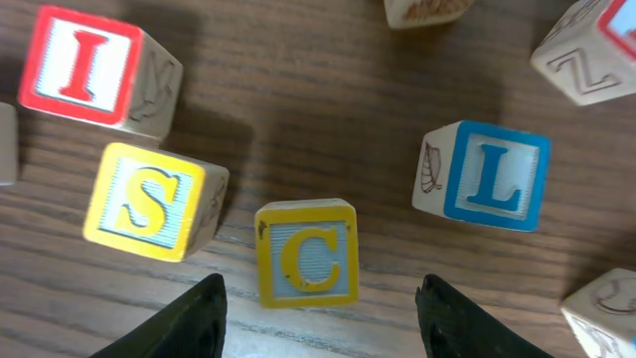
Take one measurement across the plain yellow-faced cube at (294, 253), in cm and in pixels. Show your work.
Actual span ≈ 2.9 cm
Edges: (258, 256), (357, 250)
Apparent span = √((357 − 258)² + (256 − 250)²) = 99 px
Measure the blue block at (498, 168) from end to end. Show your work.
Actual span ≈ 3.0 cm
Edges: (488, 225), (506, 128)
Apparent span = √((506 − 488)² + (225 − 128)²) = 99 px
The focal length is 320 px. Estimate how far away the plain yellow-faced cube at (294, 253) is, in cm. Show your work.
Distance from the camera = focal length × actual span / apparent span = 320 × 2.9 / 99 = 9.4 cm
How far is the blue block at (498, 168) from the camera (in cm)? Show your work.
Distance from the camera = focal length × actual span / apparent span = 320 × 3.0 / 99 = 9.7 cm
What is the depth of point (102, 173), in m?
0.093
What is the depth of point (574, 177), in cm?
12.9
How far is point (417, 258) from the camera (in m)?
0.127
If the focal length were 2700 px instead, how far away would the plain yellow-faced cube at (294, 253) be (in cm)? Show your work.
Distance from the camera = focal length × actual span / apparent span = 2700 × 2.9 / 99 = 79.1 cm
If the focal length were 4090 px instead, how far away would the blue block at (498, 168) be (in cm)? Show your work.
Distance from the camera = focal length × actual span / apparent span = 4090 × 3.0 / 99 = 123.9 cm
